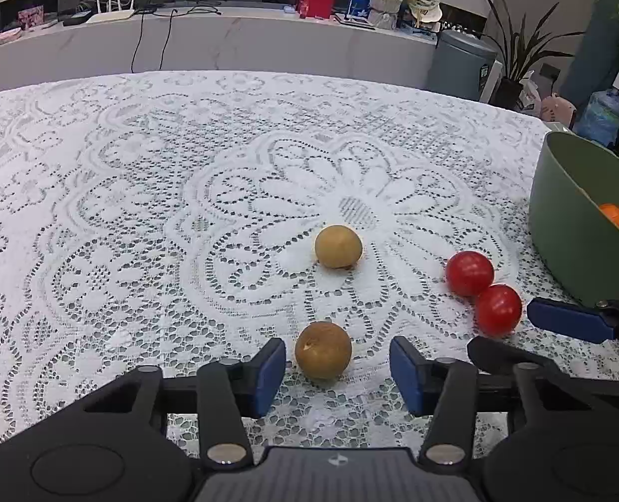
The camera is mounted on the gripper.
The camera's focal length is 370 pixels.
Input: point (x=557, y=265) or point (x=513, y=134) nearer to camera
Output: Point (x=557, y=265)
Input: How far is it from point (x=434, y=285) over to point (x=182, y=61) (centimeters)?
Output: Around 143.6 cm
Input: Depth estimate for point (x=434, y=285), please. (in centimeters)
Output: Around 22.6 cm
